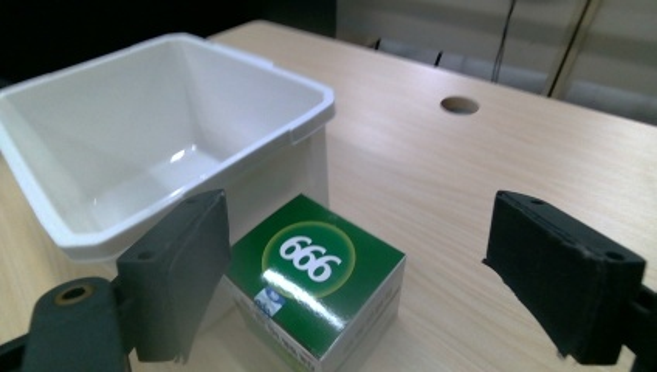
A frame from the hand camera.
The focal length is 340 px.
Distance of the spot at 302,90 relative to the green box at pixel 318,282 in cm? Digits only.
13.7
How far do you reckon the spot at 375,92 is from the spot at 422,284 in cm? Digits only.
28.9
Can you tell how far the spot at 375,92 is from the camera in cm? Digits only.
45.7
Depth estimate for the spot at 302,90, please. (Unit: cm) Digits only.
24.2
So how far away from us is the spot at 422,284 in this picture in cm? Digits only.
24.9
